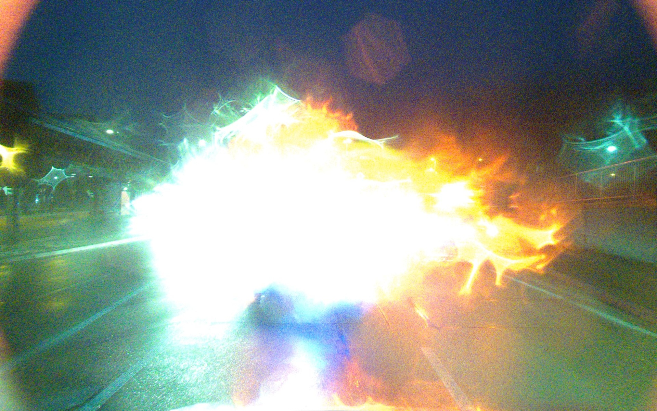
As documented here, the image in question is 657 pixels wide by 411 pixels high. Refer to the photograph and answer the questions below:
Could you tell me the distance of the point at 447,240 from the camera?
1185cm

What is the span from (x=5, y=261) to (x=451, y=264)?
10871 mm

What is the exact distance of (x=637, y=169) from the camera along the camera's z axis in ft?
47.8

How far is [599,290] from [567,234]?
1090 cm

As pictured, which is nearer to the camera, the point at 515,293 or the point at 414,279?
the point at 515,293

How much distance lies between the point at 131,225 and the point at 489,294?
23142 millimetres

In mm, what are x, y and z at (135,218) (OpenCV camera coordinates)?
(-10336, 797, 28817)

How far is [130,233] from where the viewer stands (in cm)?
2593

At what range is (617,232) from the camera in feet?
50.1

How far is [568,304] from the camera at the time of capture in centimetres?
838

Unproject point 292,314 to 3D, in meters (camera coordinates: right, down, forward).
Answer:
(-0.57, 1.47, 7.59)

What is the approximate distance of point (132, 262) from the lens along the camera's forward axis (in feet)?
46.6

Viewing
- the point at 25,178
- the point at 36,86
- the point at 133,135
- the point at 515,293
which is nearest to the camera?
the point at 515,293

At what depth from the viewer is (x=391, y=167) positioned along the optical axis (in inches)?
2062

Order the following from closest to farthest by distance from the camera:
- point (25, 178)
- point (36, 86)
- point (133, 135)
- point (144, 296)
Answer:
point (144, 296)
point (25, 178)
point (36, 86)
point (133, 135)

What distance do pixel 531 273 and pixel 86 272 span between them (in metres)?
9.77

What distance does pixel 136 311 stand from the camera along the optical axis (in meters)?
7.84

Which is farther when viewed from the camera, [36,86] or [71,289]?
[36,86]

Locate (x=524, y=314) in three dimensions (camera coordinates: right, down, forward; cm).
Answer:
(264, 149, 767)

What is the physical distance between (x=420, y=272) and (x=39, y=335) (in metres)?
7.81

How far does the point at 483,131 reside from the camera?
1602 inches

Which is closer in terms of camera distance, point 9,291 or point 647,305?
point 647,305

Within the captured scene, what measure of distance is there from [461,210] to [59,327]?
316 inches
